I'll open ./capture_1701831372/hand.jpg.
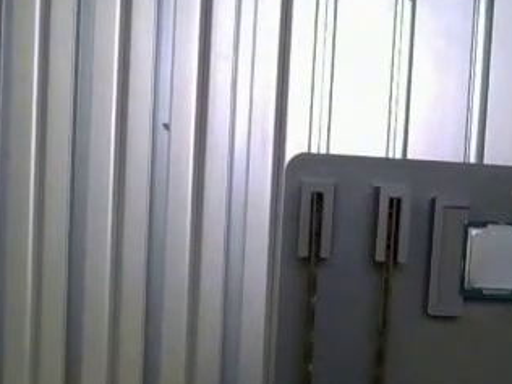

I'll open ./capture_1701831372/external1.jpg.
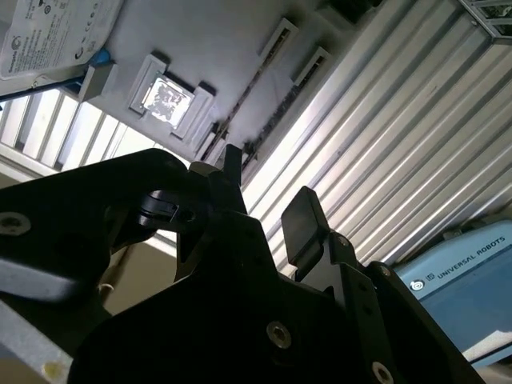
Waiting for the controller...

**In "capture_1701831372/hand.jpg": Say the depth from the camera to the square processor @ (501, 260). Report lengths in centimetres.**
29.4cm

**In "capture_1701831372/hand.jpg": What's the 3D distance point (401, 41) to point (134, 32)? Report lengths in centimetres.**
13.3cm

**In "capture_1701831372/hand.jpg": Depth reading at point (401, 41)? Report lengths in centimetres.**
32.0cm

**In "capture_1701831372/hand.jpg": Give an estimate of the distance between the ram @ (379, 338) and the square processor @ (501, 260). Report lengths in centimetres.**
7.0cm

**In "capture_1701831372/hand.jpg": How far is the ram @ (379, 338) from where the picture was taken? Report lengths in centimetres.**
30.7cm

